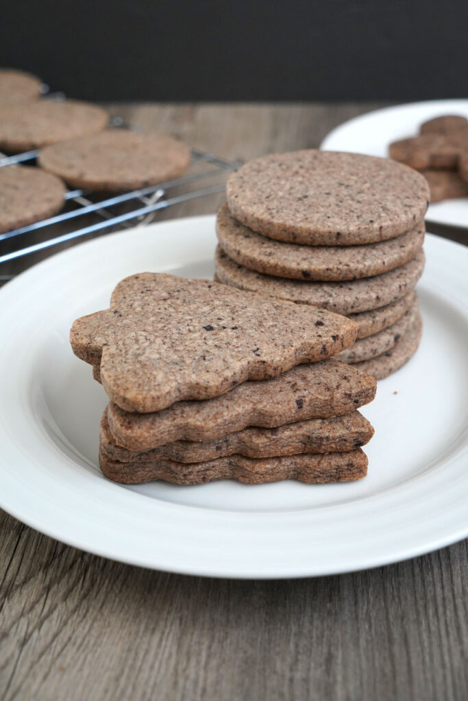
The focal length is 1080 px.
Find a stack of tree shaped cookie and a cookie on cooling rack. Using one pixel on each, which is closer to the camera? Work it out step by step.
Stack of tree shaped cookie: pixel (211, 392), depth: about 30.4 cm
Cookie on cooling rack: pixel (117, 159), depth: about 50.0 cm
Comparison: 30.4 < 50.0
Closer to the camera: stack of tree shaped cookie
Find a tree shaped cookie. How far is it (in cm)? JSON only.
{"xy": [199, 340], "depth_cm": 31.8}
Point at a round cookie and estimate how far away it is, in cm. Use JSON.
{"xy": [325, 291], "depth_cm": 34.5}
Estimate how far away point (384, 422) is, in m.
0.348
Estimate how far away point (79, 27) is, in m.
0.664
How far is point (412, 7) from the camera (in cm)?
63.4
